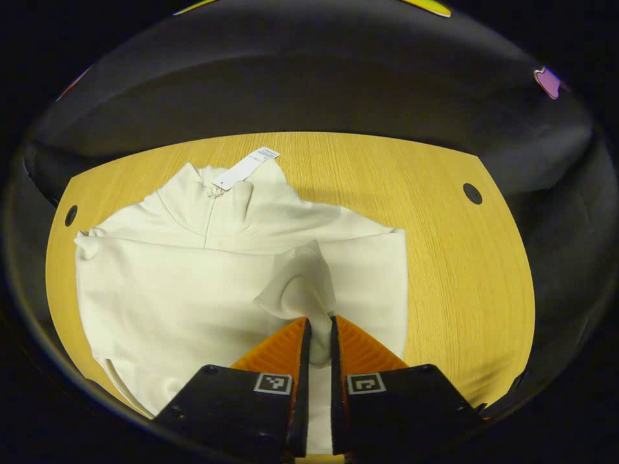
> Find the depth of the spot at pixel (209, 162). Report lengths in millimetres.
about 281 millimetres
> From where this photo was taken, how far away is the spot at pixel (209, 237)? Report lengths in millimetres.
about 228 millimetres
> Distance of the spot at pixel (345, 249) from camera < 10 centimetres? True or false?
false
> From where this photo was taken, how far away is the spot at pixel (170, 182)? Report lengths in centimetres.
about 25.2 centimetres
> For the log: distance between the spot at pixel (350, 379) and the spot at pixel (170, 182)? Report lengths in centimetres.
about 33.2 centimetres
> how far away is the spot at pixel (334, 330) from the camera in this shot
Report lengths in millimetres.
about 121 millimetres
